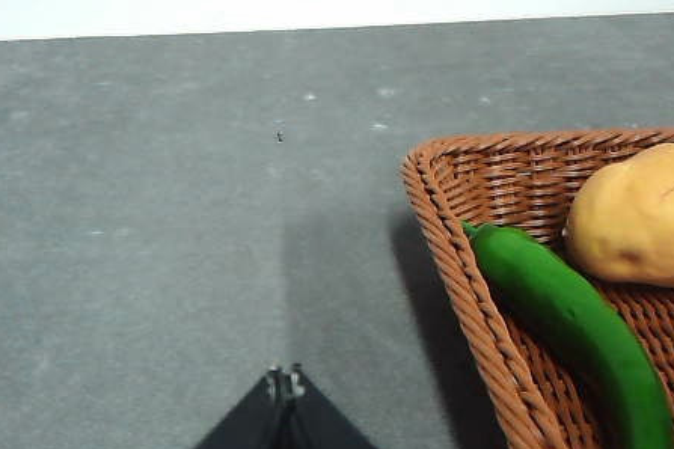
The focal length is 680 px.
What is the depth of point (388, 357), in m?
0.306
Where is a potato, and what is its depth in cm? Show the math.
Location: (662, 217)
Endpoints: (659, 145), (659, 285)
Size in the image = 285 - 145 = 140 px
True size ≈ 6.3 cm
Depth = focal length · true size / size in the image = 680 · 6.3 / 140 = 30.6 cm
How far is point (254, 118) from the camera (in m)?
0.536
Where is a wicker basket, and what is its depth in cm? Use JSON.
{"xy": [519, 180], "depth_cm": 35.2}
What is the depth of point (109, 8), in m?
0.714
